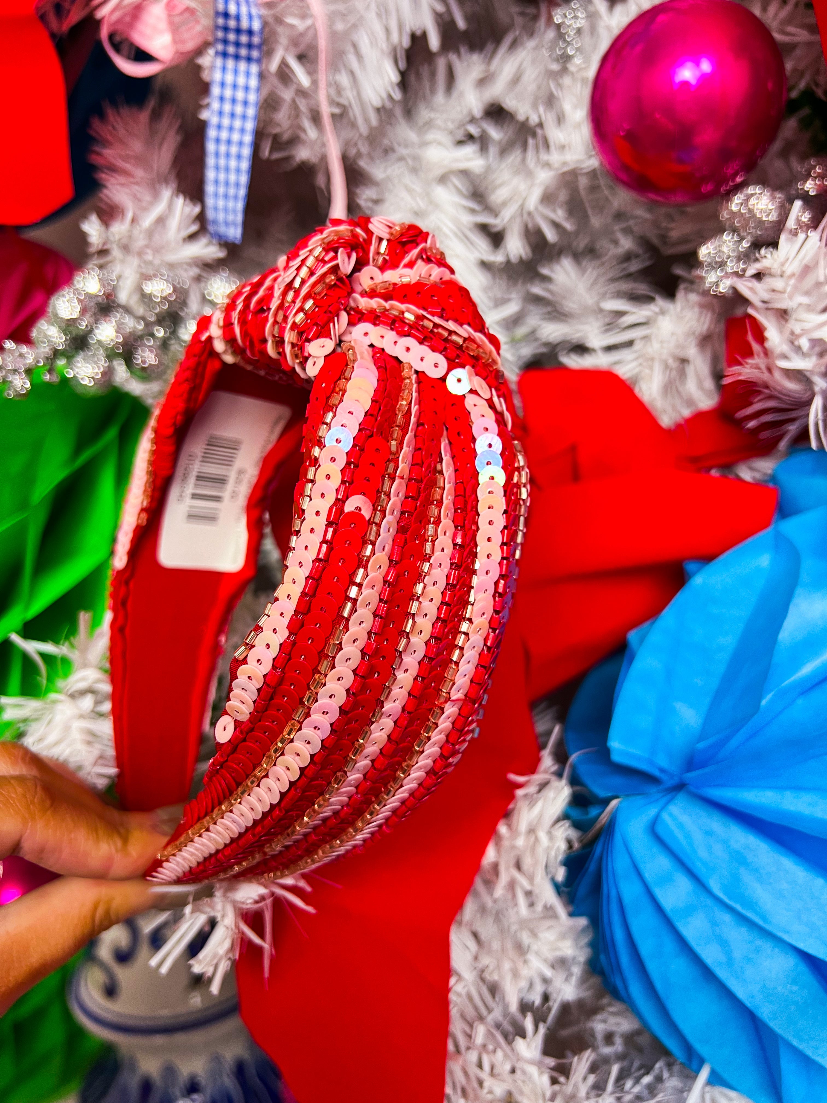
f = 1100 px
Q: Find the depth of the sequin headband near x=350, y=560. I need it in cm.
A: About 21.1cm.
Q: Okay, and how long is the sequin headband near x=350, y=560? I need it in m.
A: About 0.138m.
